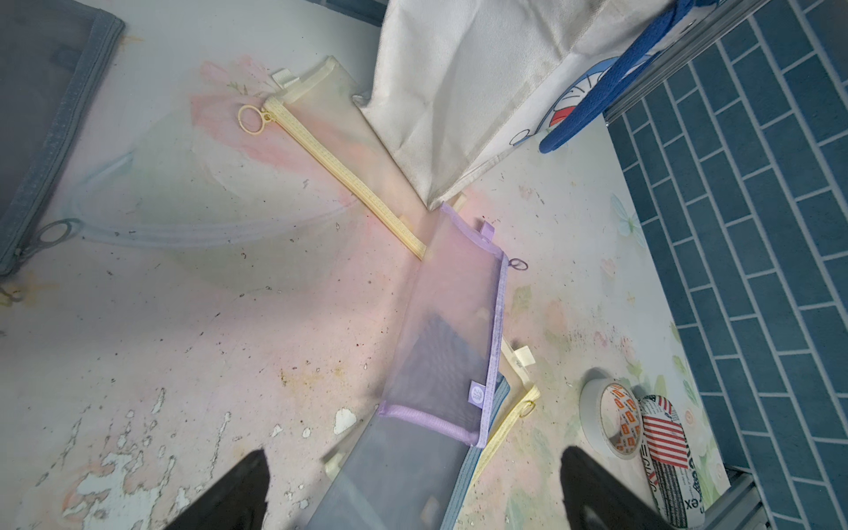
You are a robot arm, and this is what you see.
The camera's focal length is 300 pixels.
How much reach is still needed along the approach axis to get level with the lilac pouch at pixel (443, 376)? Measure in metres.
About 0.177 metres.

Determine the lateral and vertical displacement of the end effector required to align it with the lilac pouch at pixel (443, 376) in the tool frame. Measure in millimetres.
30 millimetres right, 136 millimetres down.

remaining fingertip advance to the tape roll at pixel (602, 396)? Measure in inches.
About 9.6 inches.

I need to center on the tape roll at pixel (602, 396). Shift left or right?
Right.

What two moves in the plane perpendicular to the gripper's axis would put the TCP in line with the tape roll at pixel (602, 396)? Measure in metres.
0.263 metres right, 0.231 metres down.

